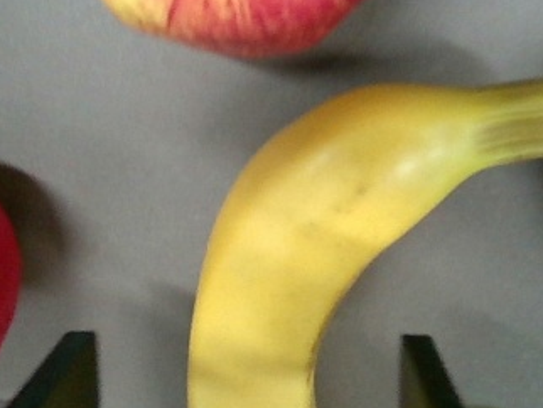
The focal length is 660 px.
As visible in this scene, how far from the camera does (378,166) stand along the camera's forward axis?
14.3 cm

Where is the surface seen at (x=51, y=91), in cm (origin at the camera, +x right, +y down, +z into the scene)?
(-6.3, -3.2, 18.7)

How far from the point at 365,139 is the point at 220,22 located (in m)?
0.046

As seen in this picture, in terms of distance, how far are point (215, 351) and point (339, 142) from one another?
0.057m

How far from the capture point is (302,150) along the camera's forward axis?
15.0 centimetres

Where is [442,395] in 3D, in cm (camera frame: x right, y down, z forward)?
(3.3, 3.7, 13.0)

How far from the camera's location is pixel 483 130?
14.5 centimetres

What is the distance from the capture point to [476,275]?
185mm

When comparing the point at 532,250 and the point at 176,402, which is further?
the point at 176,402

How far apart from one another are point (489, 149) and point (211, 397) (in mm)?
87

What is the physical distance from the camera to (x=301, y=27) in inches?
4.68

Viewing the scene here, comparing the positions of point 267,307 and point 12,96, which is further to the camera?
point 12,96

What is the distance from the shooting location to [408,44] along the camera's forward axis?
17.1 cm

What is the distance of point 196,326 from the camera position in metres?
0.163

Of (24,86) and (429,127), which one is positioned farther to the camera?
(24,86)

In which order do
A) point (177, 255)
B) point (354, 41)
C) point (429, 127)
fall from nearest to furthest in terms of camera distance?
1. point (429, 127)
2. point (354, 41)
3. point (177, 255)

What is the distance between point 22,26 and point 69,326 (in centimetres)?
9.1

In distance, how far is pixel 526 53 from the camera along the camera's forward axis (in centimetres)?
16.7

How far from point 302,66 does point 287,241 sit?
0.054 m

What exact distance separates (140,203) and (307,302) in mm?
66

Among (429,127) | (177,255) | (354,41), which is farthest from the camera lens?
(177,255)

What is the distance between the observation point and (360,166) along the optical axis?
14.4 cm

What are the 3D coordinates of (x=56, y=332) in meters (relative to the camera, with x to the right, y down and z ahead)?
(-0.066, 0.039, 0.207)
